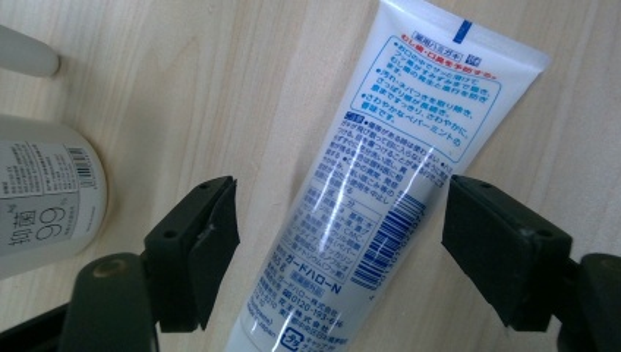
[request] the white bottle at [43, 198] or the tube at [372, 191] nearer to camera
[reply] tube
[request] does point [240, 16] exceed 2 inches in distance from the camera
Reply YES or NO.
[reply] YES
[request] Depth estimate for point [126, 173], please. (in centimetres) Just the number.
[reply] 15.5
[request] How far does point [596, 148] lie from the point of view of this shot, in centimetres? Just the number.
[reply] 11.5
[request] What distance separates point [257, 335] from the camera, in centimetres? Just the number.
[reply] 10.1
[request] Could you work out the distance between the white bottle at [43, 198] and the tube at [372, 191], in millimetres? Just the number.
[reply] 126
